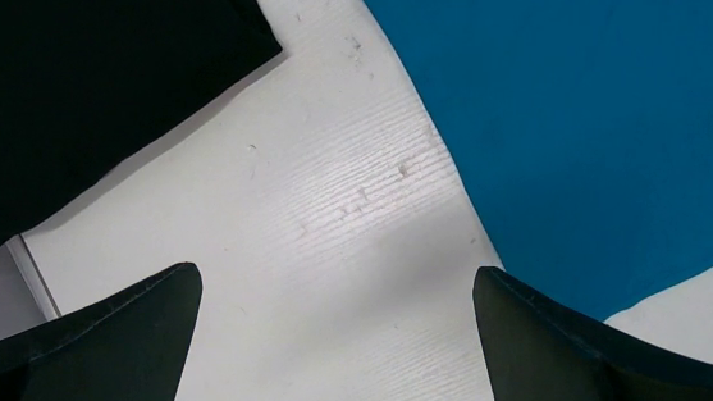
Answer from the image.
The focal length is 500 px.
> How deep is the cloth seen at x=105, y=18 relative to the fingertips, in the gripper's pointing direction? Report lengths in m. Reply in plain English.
For the fingertips to be even with the cloth seen at x=105, y=18, the arm must advance 0.204 m.
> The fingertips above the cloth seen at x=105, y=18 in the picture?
No.
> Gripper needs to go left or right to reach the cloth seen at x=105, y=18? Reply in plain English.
To center on the cloth seen at x=105, y=18, the arm must translate left.
